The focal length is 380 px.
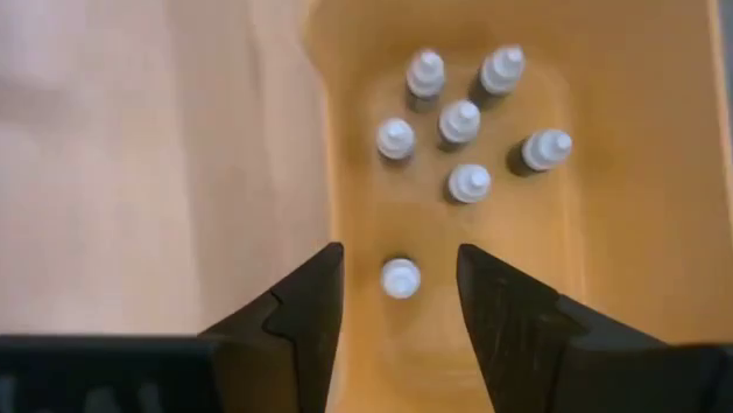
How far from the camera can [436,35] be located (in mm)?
179

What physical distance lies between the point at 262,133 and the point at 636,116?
18.2 centimetres

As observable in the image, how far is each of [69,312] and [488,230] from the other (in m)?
0.244

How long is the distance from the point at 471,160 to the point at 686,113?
0.089 meters

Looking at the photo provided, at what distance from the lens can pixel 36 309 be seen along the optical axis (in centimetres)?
22.0

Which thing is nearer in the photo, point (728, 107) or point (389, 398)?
point (728, 107)

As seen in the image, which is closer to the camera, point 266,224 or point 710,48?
point 710,48

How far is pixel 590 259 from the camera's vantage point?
0.633 feet

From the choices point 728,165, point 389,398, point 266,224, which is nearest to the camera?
point 728,165

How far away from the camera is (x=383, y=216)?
205 mm

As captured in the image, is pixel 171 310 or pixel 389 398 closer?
pixel 389 398

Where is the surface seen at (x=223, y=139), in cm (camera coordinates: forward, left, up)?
(21.5, 8.2, 3.8)

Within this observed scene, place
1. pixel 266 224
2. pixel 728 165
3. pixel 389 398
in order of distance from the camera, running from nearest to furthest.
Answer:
pixel 728 165
pixel 389 398
pixel 266 224

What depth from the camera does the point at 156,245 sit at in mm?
216

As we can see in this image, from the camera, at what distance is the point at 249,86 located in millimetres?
214

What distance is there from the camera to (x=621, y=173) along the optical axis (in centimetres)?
17.3

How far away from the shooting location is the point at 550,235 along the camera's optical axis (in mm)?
196

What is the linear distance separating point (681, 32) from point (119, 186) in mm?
276

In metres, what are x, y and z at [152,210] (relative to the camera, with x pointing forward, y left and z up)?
(0.216, 0.124, -0.002)

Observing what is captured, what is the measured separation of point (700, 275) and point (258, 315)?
157 millimetres

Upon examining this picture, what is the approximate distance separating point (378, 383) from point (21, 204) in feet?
0.764

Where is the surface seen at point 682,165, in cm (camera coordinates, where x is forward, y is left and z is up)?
(14.0, -11.8, 1.5)

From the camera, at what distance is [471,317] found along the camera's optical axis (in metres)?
0.095
